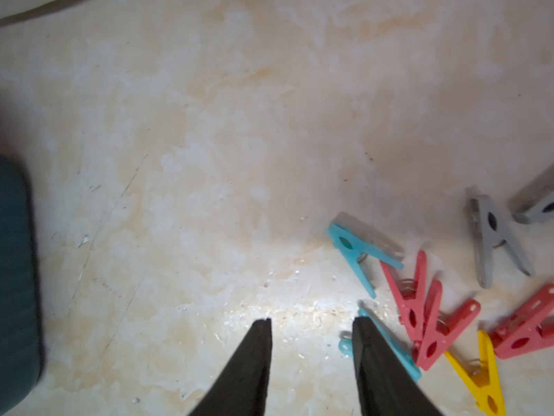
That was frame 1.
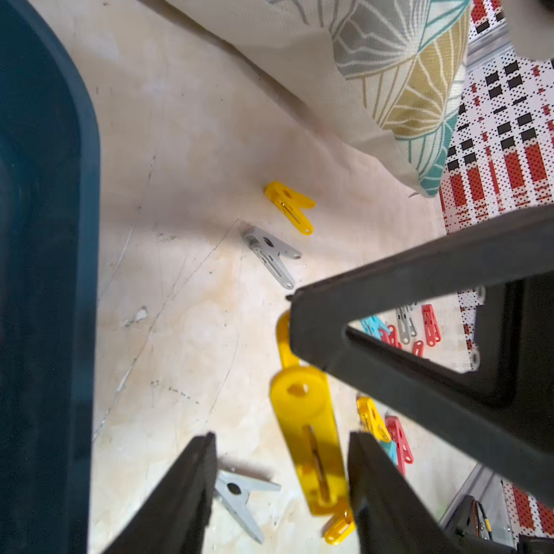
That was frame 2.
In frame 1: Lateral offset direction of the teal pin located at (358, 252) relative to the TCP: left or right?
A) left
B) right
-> B)
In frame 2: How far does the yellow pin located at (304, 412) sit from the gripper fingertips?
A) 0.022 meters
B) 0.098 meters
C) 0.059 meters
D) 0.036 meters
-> A)
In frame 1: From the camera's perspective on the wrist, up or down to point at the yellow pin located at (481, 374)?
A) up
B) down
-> B)
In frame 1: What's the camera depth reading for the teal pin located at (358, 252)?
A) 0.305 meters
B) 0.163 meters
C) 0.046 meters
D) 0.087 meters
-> B)
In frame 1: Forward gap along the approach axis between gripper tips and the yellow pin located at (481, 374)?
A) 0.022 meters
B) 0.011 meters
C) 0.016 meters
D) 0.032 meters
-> D)
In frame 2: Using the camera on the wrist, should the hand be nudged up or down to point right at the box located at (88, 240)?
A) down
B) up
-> B)
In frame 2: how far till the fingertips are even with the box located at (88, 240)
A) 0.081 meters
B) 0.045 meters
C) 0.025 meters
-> C)
